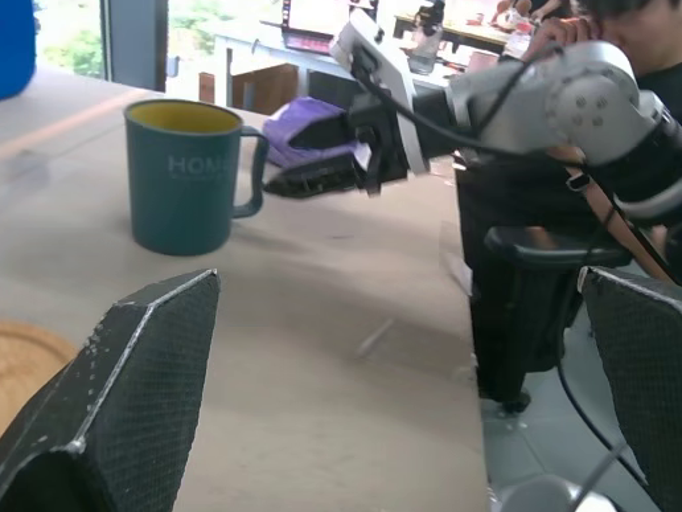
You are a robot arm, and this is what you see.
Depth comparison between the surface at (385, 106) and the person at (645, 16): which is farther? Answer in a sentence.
Given the surface at (385, 106) and the person at (645, 16), the farther one from the lens is the person at (645, 16).
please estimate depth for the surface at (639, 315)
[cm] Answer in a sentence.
The depth at the surface at (639, 315) is 7.9 cm.
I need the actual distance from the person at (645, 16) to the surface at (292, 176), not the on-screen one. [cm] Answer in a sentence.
The 3D distance between the person at (645, 16) and the surface at (292, 176) comes to 67.3 cm.
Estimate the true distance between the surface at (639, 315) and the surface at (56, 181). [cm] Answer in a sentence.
The Euclidean distance from the surface at (639, 315) to the surface at (56, 181) measures 44.6 cm.
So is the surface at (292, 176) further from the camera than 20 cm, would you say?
yes
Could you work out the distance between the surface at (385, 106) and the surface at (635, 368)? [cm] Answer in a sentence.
The distance from the surface at (385, 106) to the surface at (635, 368) is 28.7 cm.
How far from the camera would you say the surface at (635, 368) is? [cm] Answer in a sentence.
Looking through the camera, the surface at (635, 368) is about 7.9 cm away.
